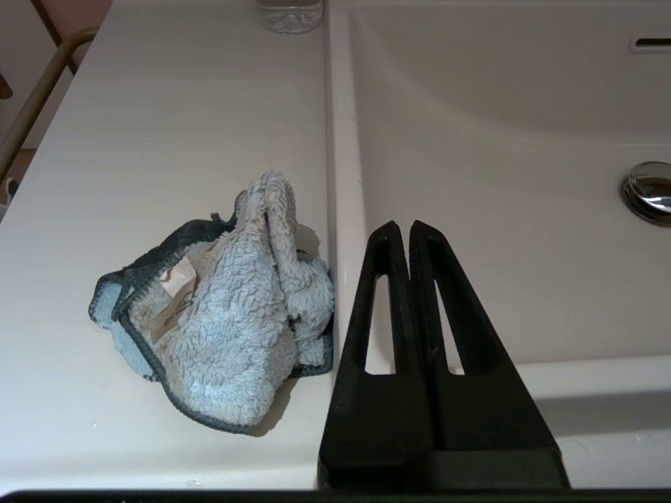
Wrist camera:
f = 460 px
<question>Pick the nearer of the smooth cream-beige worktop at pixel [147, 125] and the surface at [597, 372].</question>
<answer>surface at [597, 372]</answer>
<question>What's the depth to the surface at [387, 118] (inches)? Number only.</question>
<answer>16.0</answer>
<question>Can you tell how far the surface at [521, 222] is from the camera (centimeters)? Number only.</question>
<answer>36.3</answer>
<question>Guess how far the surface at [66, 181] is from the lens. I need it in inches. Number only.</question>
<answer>14.0</answer>
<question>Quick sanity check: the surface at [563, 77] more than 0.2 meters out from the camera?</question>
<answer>yes</answer>
